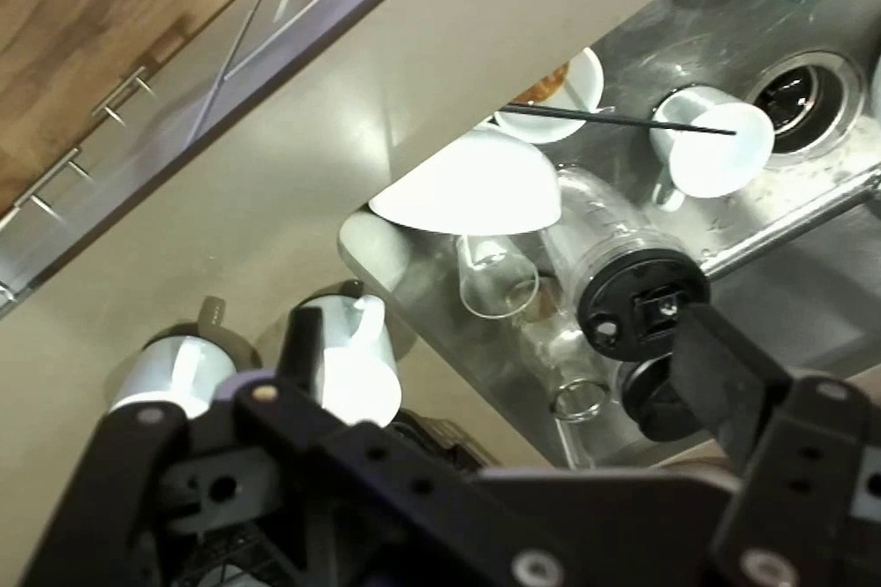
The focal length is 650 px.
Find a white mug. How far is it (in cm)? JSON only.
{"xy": [713, 161], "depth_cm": 56.3}
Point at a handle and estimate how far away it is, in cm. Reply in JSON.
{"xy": [372, 323], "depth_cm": 41.6}
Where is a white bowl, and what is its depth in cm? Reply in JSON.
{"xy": [537, 129], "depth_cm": 53.8}
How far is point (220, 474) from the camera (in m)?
0.113
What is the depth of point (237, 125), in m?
0.401
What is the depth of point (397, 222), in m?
0.607
